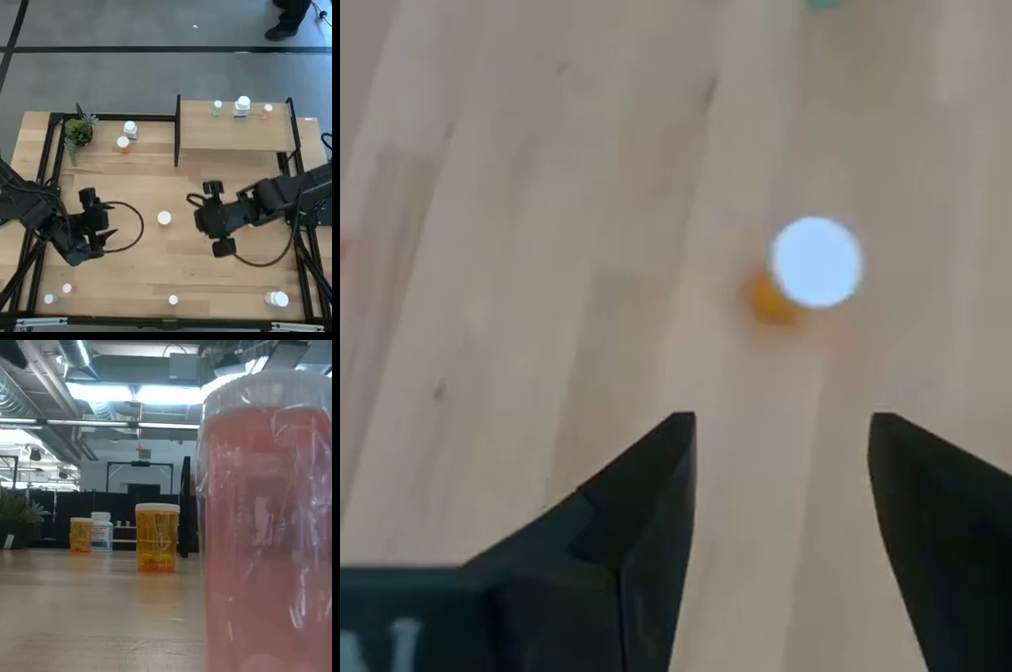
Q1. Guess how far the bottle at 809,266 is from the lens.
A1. Looks like 0.293 m.

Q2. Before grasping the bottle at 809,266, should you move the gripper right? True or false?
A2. True

